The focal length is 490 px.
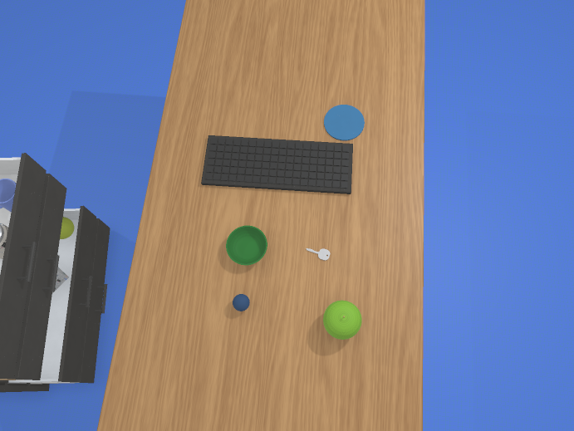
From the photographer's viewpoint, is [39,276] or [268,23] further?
[39,276]

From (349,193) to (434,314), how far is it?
92.7 centimetres

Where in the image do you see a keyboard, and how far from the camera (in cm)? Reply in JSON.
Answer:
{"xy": [278, 164], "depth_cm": 118.9}

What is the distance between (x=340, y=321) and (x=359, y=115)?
1.746 ft

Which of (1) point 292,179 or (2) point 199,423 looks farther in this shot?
(1) point 292,179

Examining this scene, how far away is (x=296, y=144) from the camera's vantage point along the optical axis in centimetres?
120.6

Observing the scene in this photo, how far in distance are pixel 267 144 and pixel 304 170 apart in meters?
0.11

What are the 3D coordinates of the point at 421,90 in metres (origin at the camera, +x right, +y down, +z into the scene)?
(0.346, -0.322, 1.268)

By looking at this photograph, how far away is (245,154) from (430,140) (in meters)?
1.19

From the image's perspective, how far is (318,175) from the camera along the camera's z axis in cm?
117.6

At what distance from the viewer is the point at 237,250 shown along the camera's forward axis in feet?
3.72

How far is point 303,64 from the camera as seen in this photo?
1.30 m

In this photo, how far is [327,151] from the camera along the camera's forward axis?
1200mm

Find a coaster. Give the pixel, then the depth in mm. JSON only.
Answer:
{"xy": [344, 122], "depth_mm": 1238}

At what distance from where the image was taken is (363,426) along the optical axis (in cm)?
100.2

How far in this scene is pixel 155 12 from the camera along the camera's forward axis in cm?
241.3

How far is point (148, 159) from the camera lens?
2.14 metres

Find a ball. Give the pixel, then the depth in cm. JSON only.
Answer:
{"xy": [241, 302], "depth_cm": 105.9}

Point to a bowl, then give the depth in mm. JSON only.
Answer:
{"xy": [246, 245], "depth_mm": 1136}

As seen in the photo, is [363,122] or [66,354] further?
[66,354]

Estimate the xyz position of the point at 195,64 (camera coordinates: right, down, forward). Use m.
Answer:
(-0.242, -0.400, 1.315)
